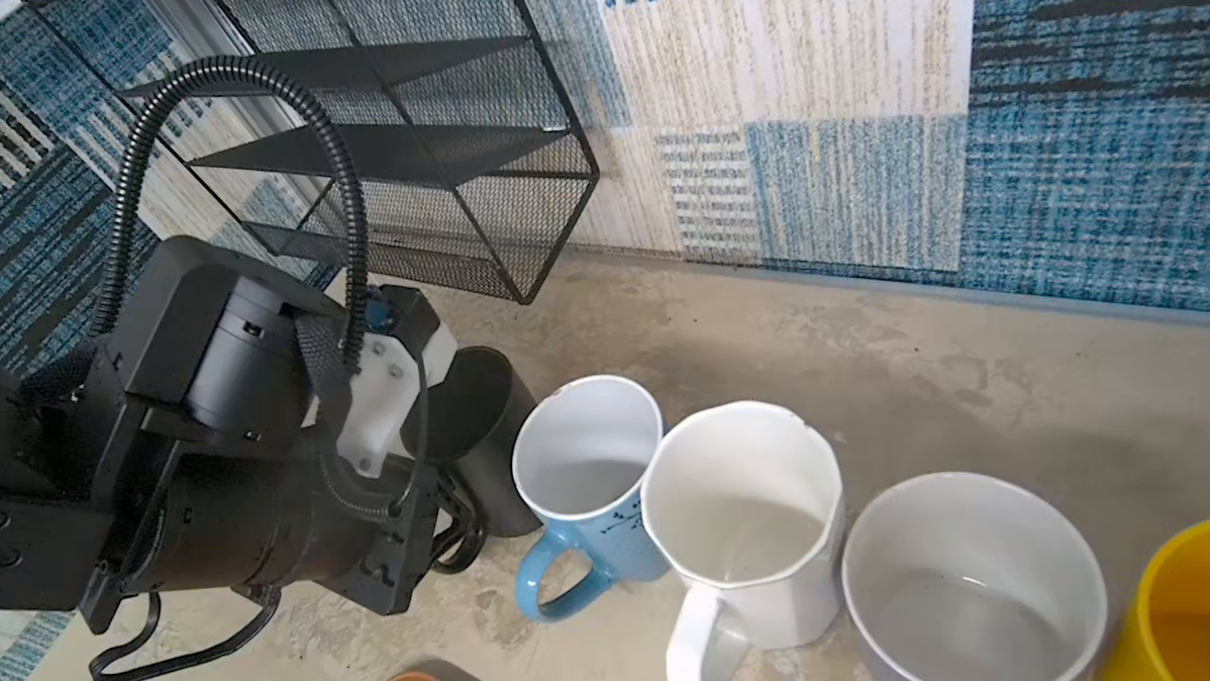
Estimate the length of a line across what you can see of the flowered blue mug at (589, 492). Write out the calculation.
Real span ≈ 11.7 cm
Opposite edges: (586, 377), (593, 602)
Span in the image = sqrt((593 - 586)^2 + (602 - 377)^2) = 225 px
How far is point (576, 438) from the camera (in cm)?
39.2
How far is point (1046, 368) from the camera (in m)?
0.38
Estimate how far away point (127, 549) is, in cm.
23.2
